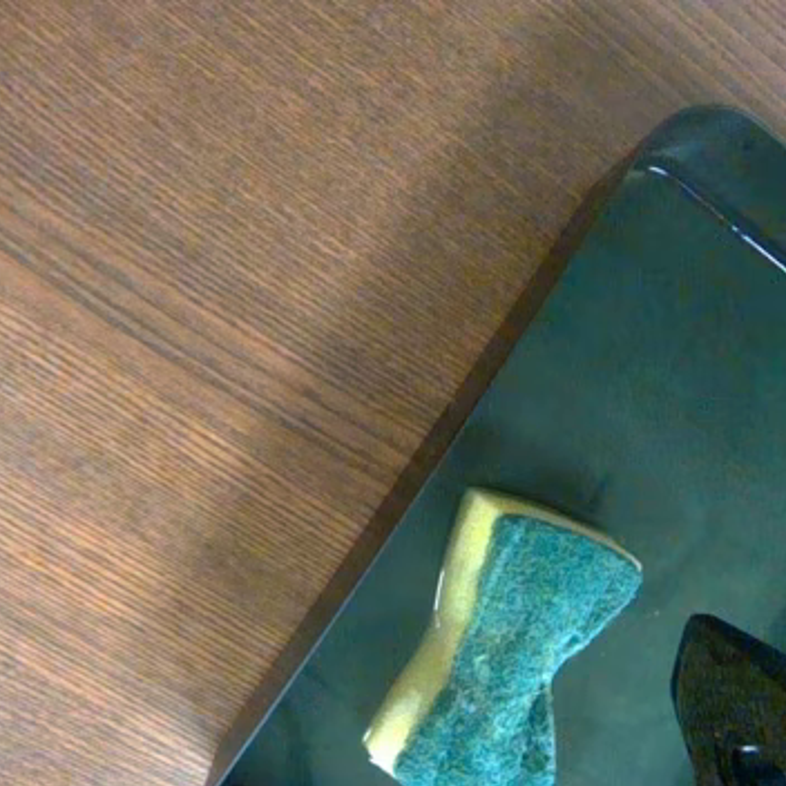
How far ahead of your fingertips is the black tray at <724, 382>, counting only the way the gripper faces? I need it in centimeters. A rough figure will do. 16cm
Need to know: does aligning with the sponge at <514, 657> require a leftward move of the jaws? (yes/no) no
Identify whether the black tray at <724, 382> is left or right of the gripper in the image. right
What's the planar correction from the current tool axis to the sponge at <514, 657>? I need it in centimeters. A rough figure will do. 6cm right, then 9cm down
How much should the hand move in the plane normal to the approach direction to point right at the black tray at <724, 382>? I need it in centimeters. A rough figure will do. 14cm right, then 3cm down
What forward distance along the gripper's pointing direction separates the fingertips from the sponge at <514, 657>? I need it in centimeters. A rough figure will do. 9cm
